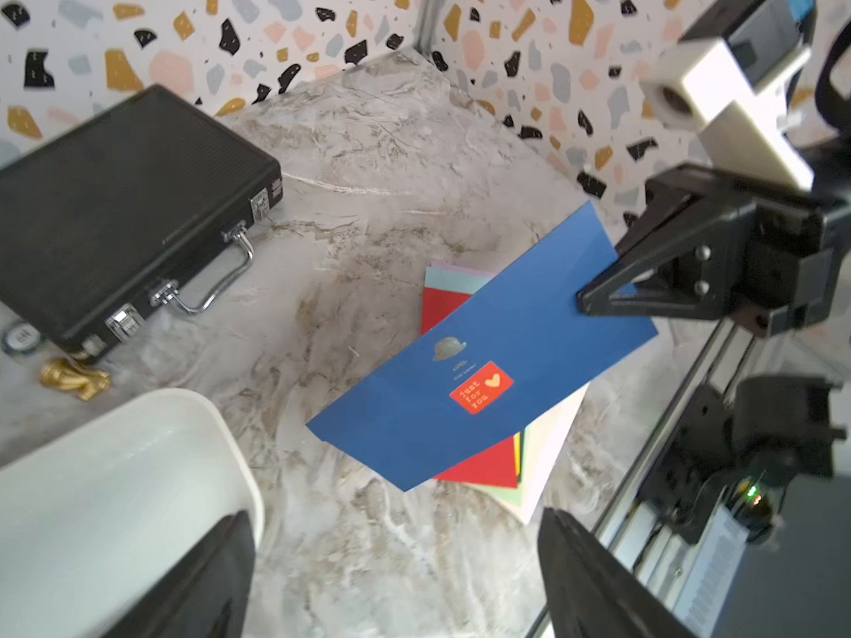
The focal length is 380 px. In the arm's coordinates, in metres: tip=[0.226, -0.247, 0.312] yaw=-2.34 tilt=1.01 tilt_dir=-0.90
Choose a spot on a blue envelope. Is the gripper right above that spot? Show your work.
Blue envelope: at (479, 362)
Where the gripper would land: (326, 545)
Error right in the image ≈ 0.074 m
Error up in the image ≈ 0.091 m
Image right, in the arm's axes = (cos(yaw), sin(yaw)) = (cos(-2.34), sin(-2.34)) = (-0.696, -0.718)
Image up, in the arm's axes = (-sin(yaw), cos(yaw)) = (0.718, -0.696)
Move = error right × image right + error up × image up = 0.074 × (-0.696, -0.718) + 0.091 × (0.718, -0.696) = (0.014, -0.116) m
New position = tip + move = (0.226, -0.247) + (0.014, -0.116) = (0.240, -0.363) m
Distance to move = √(0.014² + (-0.116)²) = 0.117 m
Lined up (within 0.02 m)? 0.117 ≥ 0.02, so no
